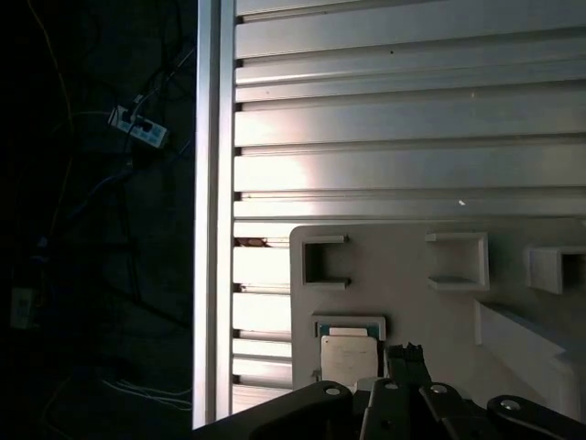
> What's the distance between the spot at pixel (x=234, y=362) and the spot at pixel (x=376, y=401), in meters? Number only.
0.233
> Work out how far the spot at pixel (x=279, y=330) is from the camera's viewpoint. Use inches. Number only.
11.9
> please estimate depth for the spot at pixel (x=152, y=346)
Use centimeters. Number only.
130.3
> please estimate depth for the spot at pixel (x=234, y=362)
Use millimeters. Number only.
310
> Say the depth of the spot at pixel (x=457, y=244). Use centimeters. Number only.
26.7
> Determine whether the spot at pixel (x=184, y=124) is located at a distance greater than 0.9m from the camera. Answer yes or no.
yes
